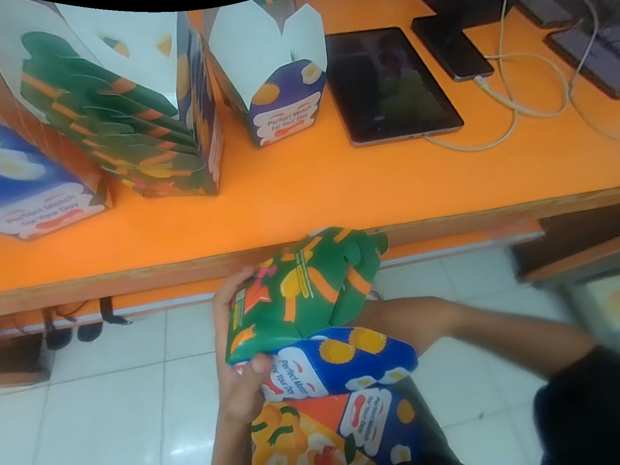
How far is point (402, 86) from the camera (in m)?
0.410
